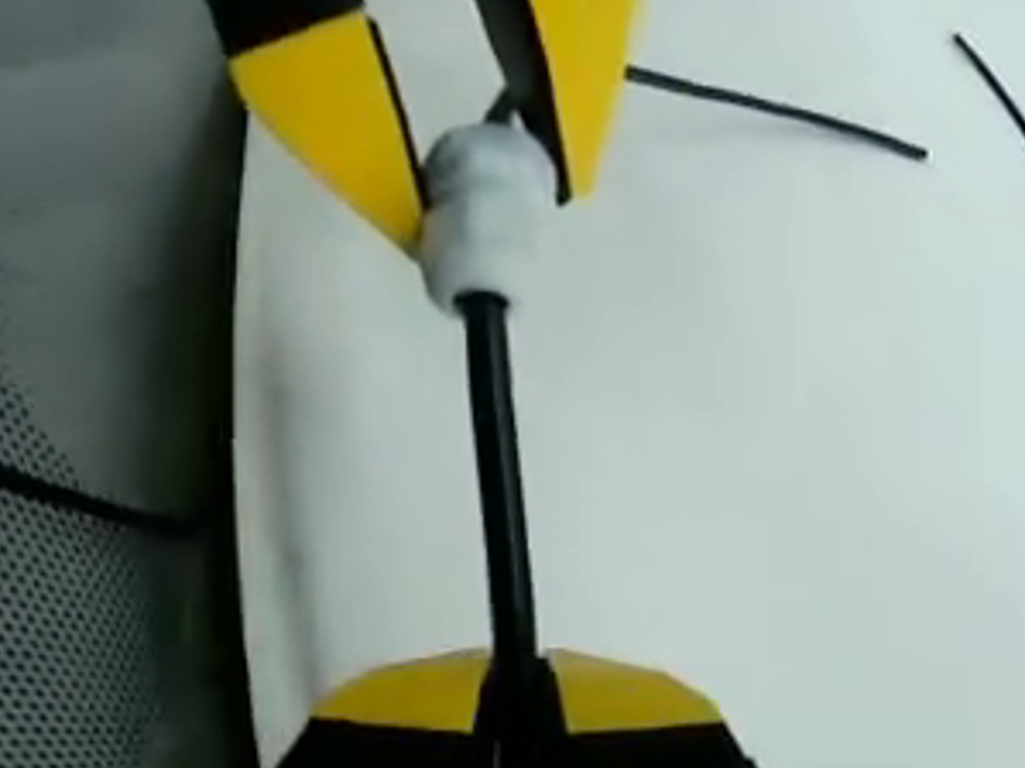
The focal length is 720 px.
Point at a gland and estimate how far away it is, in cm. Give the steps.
Pixel: (488, 217)
Edges: (426, 211), (549, 221)
Size in the image = √((549 − 426)² + (221 − 211)²) = 123 px
Physical size ≈ 2.0 cm
Depth = focal length × physical size ÷ size in the image = 720 × 2.0 ÷ 123 = 11.7 cm
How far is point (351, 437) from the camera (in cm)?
19.7
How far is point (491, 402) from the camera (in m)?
0.110
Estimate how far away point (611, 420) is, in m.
0.217
